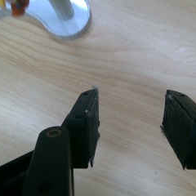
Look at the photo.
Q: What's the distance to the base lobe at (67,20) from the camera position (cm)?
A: 21.0 cm
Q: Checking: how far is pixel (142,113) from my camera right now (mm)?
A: 220 mm
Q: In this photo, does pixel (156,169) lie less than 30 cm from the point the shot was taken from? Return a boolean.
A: true
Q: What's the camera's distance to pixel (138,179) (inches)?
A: 8.7 in
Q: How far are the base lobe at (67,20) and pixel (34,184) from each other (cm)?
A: 19.7 cm
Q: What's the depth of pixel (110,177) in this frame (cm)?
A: 22.3 cm
